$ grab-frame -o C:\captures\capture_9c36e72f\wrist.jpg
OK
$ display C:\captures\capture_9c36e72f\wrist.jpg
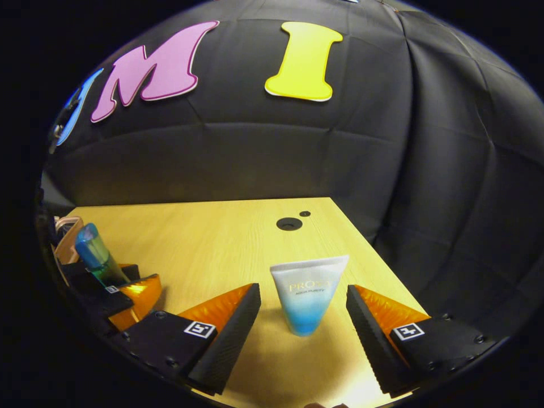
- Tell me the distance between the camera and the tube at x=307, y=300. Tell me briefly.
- Close to 12.1 centimetres.
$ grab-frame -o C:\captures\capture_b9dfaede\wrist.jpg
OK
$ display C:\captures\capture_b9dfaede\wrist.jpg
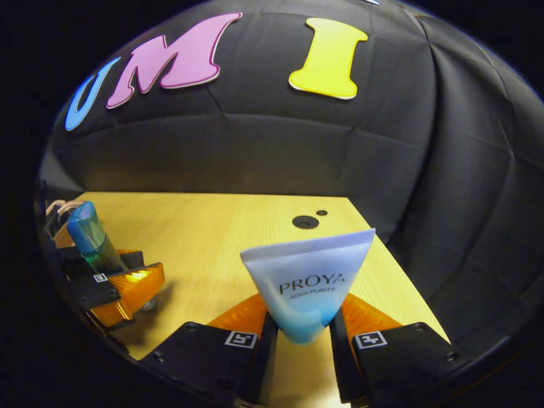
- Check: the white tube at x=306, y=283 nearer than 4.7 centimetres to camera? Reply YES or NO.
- NO
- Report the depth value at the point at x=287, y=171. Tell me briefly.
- Roughly 45.4 centimetres from the viewpoint.
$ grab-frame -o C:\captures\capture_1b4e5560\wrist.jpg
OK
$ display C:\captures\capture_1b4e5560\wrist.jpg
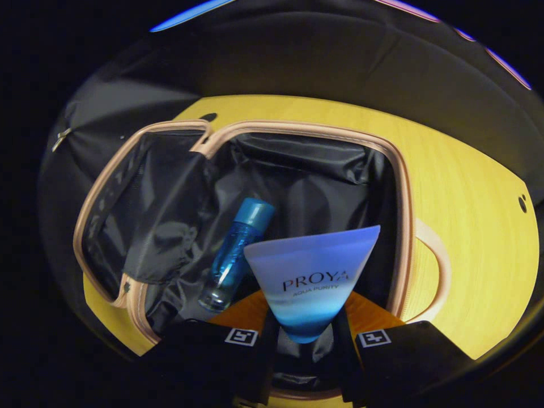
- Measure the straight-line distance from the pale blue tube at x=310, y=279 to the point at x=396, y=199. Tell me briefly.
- Just about 12.5 centimetres.
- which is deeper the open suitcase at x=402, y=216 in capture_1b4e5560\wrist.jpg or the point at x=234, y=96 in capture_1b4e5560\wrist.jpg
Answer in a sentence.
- The point at x=234, y=96 in capture_1b4e5560\wrist.jpg is more distant.
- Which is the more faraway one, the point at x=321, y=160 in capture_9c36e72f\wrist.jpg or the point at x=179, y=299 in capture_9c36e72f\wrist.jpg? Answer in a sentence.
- The farther one is the point at x=321, y=160 in capture_9c36e72f\wrist.jpg.
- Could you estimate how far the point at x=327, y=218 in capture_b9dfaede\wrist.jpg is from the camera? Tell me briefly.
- Depth: 39.0 centimetres.
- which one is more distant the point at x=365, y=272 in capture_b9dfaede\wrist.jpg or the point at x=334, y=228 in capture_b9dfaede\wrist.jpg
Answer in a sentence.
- The point at x=334, y=228 in capture_b9dfaede\wrist.jpg is more distant.
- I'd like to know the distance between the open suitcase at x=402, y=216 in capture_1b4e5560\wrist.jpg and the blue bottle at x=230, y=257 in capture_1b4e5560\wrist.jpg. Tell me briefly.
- Approximately 17.0 centimetres.
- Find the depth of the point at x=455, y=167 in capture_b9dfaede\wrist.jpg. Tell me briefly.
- 28.9 centimetres.
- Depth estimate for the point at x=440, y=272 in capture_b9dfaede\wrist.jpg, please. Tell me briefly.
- About 33.4 centimetres from the camera.
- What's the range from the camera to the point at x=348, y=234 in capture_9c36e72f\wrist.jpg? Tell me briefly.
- 34.1 centimetres, roughly.
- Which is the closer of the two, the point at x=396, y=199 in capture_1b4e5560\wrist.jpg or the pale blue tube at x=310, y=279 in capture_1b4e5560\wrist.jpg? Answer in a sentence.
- The pale blue tube at x=310, y=279 in capture_1b4e5560\wrist.jpg is closer to the camera.
